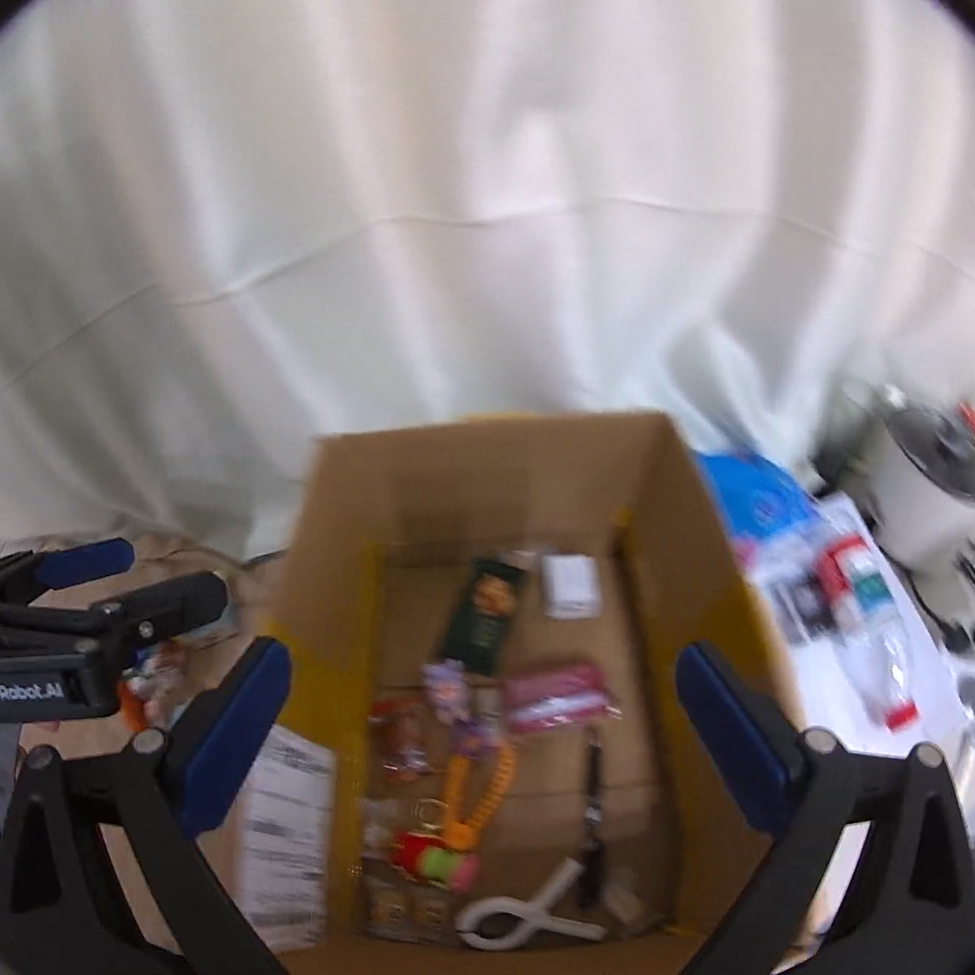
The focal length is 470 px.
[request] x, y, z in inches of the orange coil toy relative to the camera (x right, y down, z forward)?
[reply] (0.1, 7.9, 11.4)
